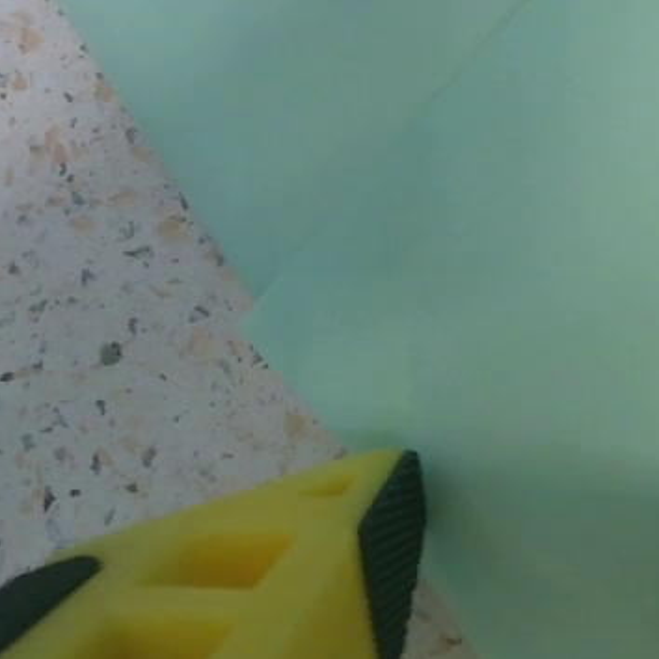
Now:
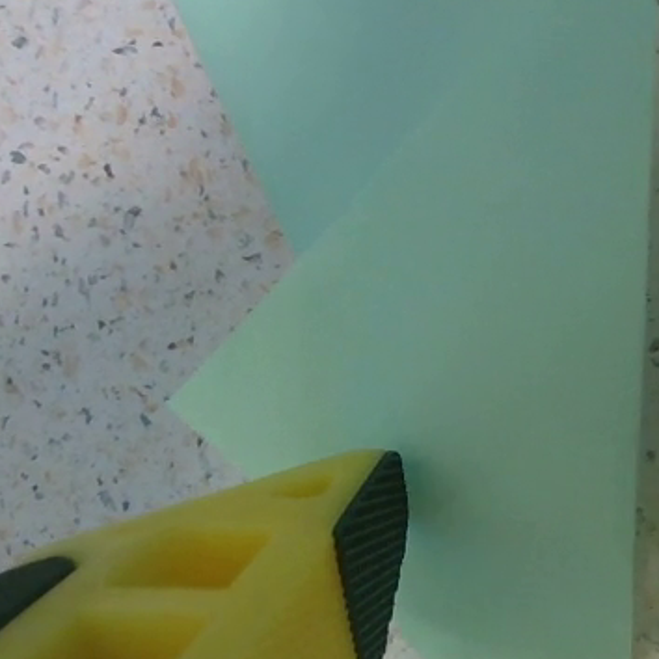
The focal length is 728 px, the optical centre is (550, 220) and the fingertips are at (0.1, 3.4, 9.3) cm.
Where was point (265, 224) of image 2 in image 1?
[159, 204]
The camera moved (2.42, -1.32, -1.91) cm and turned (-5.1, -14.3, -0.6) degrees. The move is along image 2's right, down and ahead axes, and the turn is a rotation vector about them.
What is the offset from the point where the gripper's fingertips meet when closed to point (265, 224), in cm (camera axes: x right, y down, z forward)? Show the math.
Same point in image 1: (159, 204)
Lens distortion: small
Corrected for the turn = (159, 204) rotated by (5.1, 14.3, 0.6) degrees = (368, 140)
Disparity in x = 368 − 265 = 103 px
Pixels from centre = 368 − 550 = -182 px
Depth = (focal length × move right − pixels from centre × move ahead) ÷ disparity = (728 × 2.42 − (-182) × (-1.91)) ÷ 103 = (1761.76 − 347.62) ÷ 103 = 1414.14 ÷ 103 = 13.7 cm
Right of the camera = (x − centre x) × depth ÷ focal length = (265 − 550) × 13.7 ÷ 728 = -5.4 cm
Down from the camera = (y − centre y) × depth ÷ focal length = (224 − 220) × 13.7 ÷ 728 = 0.1 cm
From the fingertips = (right, down, depth) − fingertips = (-5.4, 0.1, 13.7) − (0.1, 3.4, 9.3) = (-5.5, -3.3, 4.4) cm
Between the fingers? no
